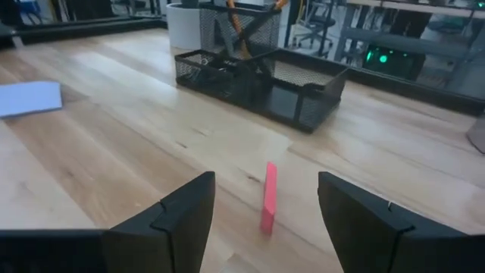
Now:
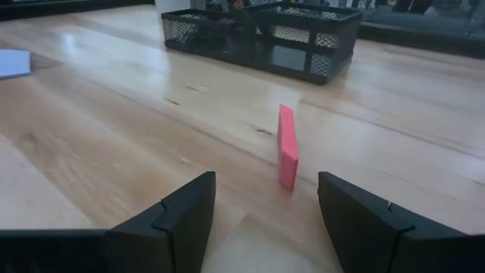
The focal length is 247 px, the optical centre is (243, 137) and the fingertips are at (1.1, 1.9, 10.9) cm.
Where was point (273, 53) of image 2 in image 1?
[270, 95]
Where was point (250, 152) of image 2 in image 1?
[241, 197]
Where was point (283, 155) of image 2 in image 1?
[264, 208]
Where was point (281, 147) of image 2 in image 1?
[264, 201]
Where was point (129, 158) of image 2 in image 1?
[148, 199]
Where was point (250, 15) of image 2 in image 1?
[251, 66]
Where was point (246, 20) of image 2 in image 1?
[247, 72]
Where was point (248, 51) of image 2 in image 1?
[247, 97]
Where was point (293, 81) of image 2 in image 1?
[284, 128]
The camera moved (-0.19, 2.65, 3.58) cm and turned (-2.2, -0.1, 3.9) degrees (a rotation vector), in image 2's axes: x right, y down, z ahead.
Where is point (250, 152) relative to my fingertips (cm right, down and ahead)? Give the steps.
In image 1: (241, 197)
Lens distortion: small
Without the rotation = (241, 197) rotated by (2.2, 0.1, -3.9) degrees = (245, 187)
Disparity in y = 187 − 152 = 35 px
Pixels from centre = 187 − 137 = 50 px
Depth = (focal length × move down − pixels from centre × move ahead) / disparity = (247 × 2.65 − 50 × 3.58) / 35 = (654.55 − 179) / 35 = 475.55 / 35 = 13.6 cm
Right of the camera = (x − centre x) × depth / focal length = (250 − 243) × 13.6 / 247 = 0.4 cm
Down from the camera = (y − centre y) × depth / focal length = (152 − 137) × 13.6 / 247 = 0.8 cm
Offset = (right, down, depth) − fingertips = (0.4, 0.8, 13.6) − (1.1, 1.9, 10.9) = (-0.7, -1.1, 2.7) cm
Between the fingers? no
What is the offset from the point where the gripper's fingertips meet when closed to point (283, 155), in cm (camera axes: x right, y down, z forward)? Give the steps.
In image 1: (264, 208)
Lens distortion: small
Without the rotation = (264, 208) rotated by (2.2, 0.1, -3.9) degrees = (269, 196)
Disparity in y = 196 − 155 = 41 px
Pixels from centre = 196 − 137 = 59 px
Depth = (focal length × move down − pixels from centre × move ahead) / disparity = (247 × 2.65 − 59 × 3.58) / 41 = (654.55 − 211.22) / 41 = 443.33 / 41 = 10.8 cm
Right of the camera = (x − centre x) × depth / focal length = (283 − 243) × 10.8 / 247 = 1.7 cm
Down from the camera = (y − centre y) × depth / focal length = (155 − 137) × 10.8 / 247 = 0.8 cm
Offset = (right, down, depth) − fingertips = (1.7, 0.8, 10.8) − (1.1, 1.9, 10.9) = (0.6, -1.1, -0.1) cm
Between the fingers? maybe
